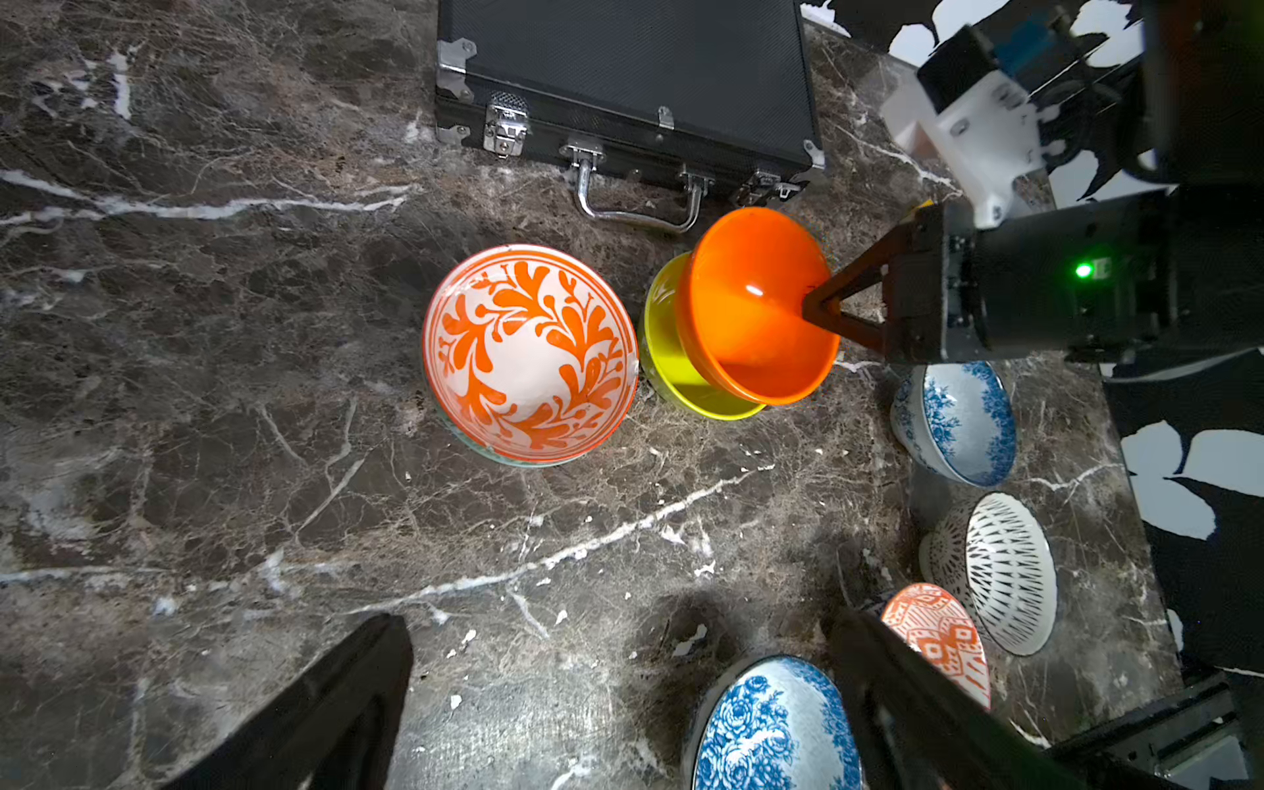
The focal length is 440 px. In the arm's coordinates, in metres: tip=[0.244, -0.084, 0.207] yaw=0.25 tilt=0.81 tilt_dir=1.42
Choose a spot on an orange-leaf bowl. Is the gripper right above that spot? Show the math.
Orange-leaf bowl: at (528, 336)
Going straight down, the gripper lands at: (501, 556)
Gap right in the picture ≈ 0.005 m
Gap up in the picture ≈ 0.124 m
Picture right, in the arm's axes = (cos(yaw), sin(yaw)) = (cos(0.25), sin(0.25)) = (0.969, 0.247)
Picture up, in the arm's axes = (-sin(yaw), cos(yaw)) = (-0.247, 0.969)
Move = gap right · picture right + gap up · picture up = 0.005 · (0.969, 0.247) + 0.124 · (-0.247, 0.969) = (-0.026, 0.121) m
Goal = tip + move = (0.244, -0.084) + (-0.026, 0.121) = (0.218, 0.037) m
Length of the move = √((-0.026)² + 0.121²) = 0.124 m
Lined up (within 0.02 m)? 0.124 ≥ 0.02, so no
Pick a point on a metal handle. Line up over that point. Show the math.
Metal handle: at (586, 155)
Going straight down, the gripper lands at: (501, 556)
Gap right in the picture ≈ 0.038 m
Gap up in the picture ≈ 0.254 m
Picture right, in the arm's axes = (cos(yaw), sin(yaw)) = (cos(0.25), sin(0.25)) = (0.969, 0.247)
Picture up, in the arm's axes = (-sin(yaw), cos(yaw)) = (-0.247, 0.969)
Move = gap right · picture right + gap up · picture up = 0.038 · (0.969, 0.247) + 0.254 · (-0.247, 0.969) = (-0.026, 0.256) m
Goal = tip + move = (0.244, -0.084) + (-0.026, 0.256) = (0.218, 0.172) m
Length of the move = √((-0.026)² + 0.256²) = 0.257 m
Lined up already (within 0.02 m)? 0.257 ≥ 0.02, so no
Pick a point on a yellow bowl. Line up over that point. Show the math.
Yellow bowl: at (682, 388)
Going straight down, the gripper lands at: (501, 556)
Gap right in the picture ≈ 0.107 m
Gap up in the picture ≈ 0.099 m
Picture right, in the arm's axes = (cos(yaw), sin(yaw)) = (cos(0.25), sin(0.25)) = (0.969, 0.247)
Picture up, in the arm's axes = (-sin(yaw), cos(yaw)) = (-0.247, 0.969)
Move = gap right · picture right + gap up · picture up = 0.107 · (0.969, 0.247) + 0.099 · (-0.247, 0.969) = (0.079, 0.122) m
Goal = tip + move = (0.244, -0.084) + (0.079, 0.122) = (0.323, 0.038) m
Length of the move = √(0.079² + 0.122²) = 0.145 m
Lined up already (within 0.02 m)? 0.145 ≥ 0.02, so no
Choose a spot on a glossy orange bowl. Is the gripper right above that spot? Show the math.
Glossy orange bowl: at (757, 352)
Going straight down, the gripper lands at: (501, 556)
Gap right in the picture ≈ 0.157 m
Gap up in the picture ≈ 0.123 m
Picture right, in the arm's axes = (cos(yaw), sin(yaw)) = (cos(0.25), sin(0.25)) = (0.969, 0.247)
Picture up, in the arm's axes = (-sin(yaw), cos(yaw)) = (-0.247, 0.969)
Move = gap right · picture right + gap up · picture up = 0.157 · (0.969, 0.247) + 0.123 · (-0.247, 0.969) = (0.122, 0.158) m
Goal = tip + move = (0.244, -0.084) + (0.122, 0.158) = (0.366, 0.074) m
Length of the move = √(0.122² + 0.158²) = 0.200 m
Lined up (within 0.02 m)? 0.200 ≥ 0.02, so no
